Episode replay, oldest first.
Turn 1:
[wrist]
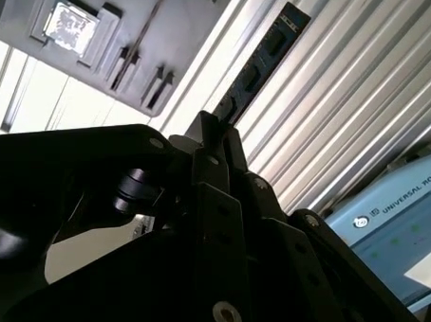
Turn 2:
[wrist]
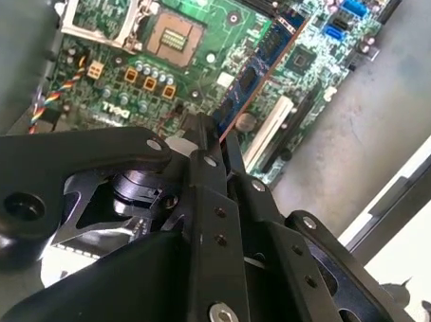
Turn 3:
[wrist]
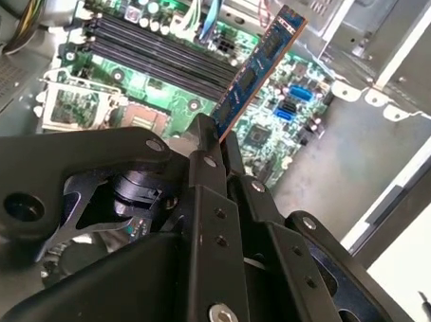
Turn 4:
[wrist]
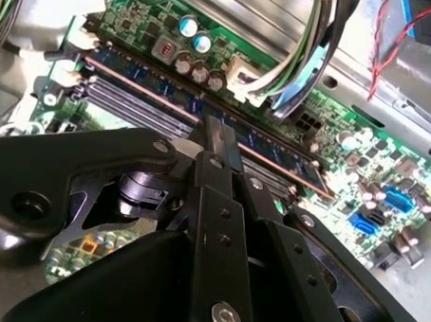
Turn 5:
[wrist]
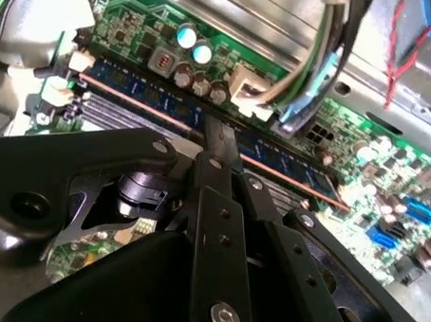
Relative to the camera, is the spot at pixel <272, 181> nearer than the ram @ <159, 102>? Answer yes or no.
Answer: No.
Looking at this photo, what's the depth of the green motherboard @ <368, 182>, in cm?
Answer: 20.9 cm.
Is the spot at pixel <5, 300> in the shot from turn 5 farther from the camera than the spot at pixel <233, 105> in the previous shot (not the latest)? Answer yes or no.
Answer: No.
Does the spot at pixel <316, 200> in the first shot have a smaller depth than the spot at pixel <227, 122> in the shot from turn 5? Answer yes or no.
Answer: No.
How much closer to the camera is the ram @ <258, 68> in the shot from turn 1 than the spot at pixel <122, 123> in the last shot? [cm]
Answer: 3.7 cm.
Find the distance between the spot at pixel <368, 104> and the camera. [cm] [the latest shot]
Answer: 19.8 cm.
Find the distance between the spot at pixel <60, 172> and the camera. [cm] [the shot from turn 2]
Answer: 8.1 cm.
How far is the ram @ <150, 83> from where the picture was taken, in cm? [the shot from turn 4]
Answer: 16.6 cm.
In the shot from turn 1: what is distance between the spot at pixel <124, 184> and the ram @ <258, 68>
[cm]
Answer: 7.2 cm.
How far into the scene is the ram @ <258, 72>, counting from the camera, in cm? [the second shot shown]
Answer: 14.3 cm.
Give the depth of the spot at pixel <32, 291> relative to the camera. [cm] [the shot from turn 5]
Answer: 6.4 cm.
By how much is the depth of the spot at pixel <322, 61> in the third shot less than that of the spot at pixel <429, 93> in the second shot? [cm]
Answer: 4.6 cm.
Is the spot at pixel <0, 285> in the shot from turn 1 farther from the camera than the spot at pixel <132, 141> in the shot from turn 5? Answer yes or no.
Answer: No.
